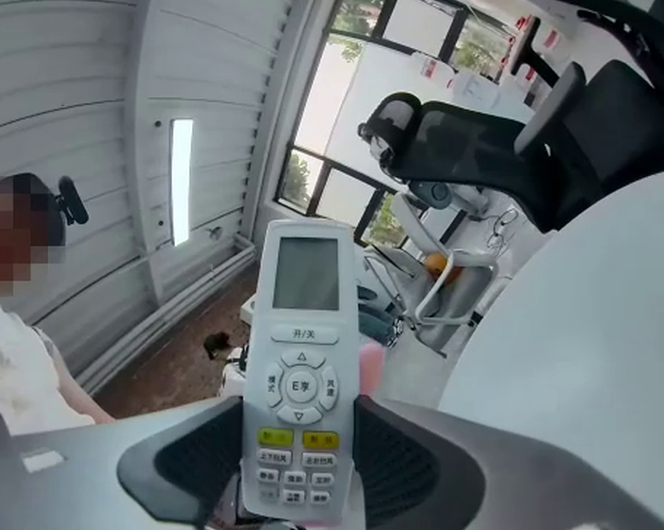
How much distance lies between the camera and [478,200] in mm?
2194

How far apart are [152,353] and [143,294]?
2.481 ft

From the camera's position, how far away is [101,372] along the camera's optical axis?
135.5 cm

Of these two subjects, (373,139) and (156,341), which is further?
(156,341)

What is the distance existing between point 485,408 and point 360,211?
348.1 cm

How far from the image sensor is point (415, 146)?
31.48 inches

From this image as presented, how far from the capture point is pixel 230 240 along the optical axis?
12.365ft

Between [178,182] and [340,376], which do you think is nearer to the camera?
[340,376]

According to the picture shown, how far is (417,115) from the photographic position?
2.851 feet

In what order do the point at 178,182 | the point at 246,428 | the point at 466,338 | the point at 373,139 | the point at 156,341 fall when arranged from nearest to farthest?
the point at 246,428, the point at 373,139, the point at 466,338, the point at 178,182, the point at 156,341

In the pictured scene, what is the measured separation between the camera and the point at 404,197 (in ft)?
3.07

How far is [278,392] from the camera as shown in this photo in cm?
8.1

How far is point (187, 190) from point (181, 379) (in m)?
2.14

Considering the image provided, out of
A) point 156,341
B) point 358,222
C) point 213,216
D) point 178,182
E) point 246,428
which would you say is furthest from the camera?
point 358,222

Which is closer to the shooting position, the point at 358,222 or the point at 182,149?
the point at 182,149

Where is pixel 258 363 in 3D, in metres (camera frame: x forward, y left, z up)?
(0.086, 0.032, -0.043)

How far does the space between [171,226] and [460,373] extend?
2429 millimetres

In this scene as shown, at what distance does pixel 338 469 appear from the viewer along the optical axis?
0.07 m

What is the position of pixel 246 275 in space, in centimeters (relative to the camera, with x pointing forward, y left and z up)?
(376.7, 152.7, -17.9)

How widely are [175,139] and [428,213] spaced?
2908mm

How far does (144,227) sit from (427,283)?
237.5cm

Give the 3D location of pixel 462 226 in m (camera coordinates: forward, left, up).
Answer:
(2.583, -1.601, 0.494)

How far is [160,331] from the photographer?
7.127ft
